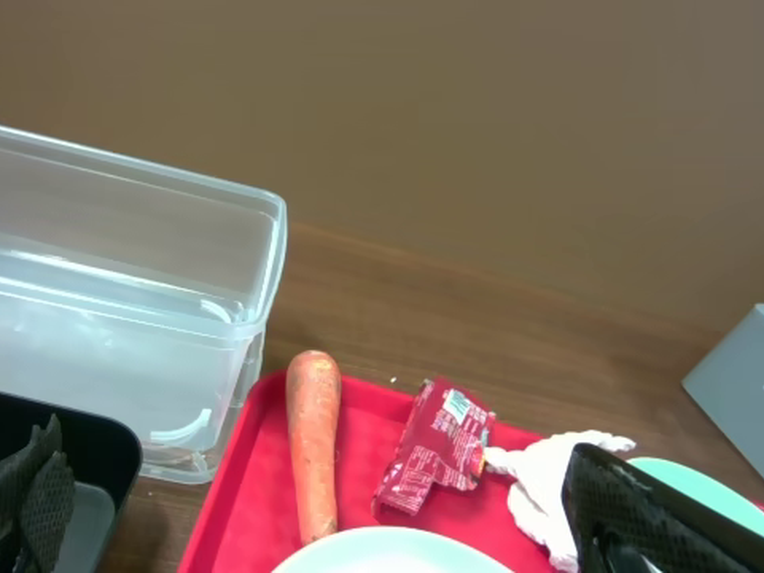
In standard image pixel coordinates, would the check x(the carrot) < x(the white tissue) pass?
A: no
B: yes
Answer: B
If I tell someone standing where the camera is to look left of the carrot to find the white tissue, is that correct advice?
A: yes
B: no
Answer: B
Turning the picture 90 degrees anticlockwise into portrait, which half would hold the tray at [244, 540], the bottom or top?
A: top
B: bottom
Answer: B
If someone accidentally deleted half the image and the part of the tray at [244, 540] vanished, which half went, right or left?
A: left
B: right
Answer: A
